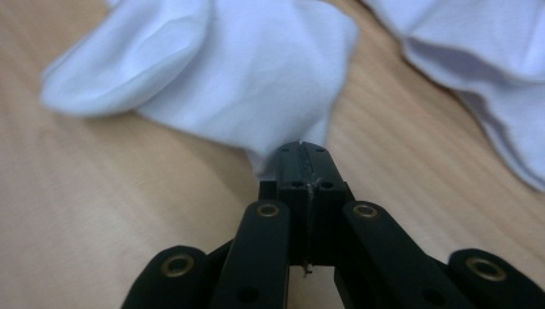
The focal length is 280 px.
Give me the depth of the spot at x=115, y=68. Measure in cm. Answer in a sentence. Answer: The depth of the spot at x=115, y=68 is 9.6 cm.
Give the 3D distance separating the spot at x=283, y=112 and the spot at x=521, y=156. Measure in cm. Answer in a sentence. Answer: Taking depth into account, the spot at x=283, y=112 and the spot at x=521, y=156 are 11.7 cm apart.
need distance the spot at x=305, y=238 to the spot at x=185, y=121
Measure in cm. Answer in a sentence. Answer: The spot at x=305, y=238 and the spot at x=185, y=121 sit about 7.0 cm from each other.
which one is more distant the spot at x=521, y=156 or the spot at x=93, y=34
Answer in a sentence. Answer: Measured from the camera, the farther of the spot at x=521, y=156 and the spot at x=93, y=34 is the spot at x=521, y=156.
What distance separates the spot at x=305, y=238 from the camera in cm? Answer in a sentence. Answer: The camera sees the spot at x=305, y=238 at a depth of 8.0 cm.
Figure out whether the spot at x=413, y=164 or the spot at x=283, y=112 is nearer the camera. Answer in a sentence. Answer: For the spot at x=283, y=112 versus the spot at x=413, y=164, closer to the camera is the spot at x=283, y=112.
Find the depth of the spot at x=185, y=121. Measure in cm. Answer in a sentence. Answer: From the lens, the spot at x=185, y=121 is about 11.7 cm away.
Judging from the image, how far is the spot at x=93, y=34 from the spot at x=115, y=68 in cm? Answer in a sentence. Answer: Going straight from the spot at x=93, y=34 to the spot at x=115, y=68 covers 2.0 cm.
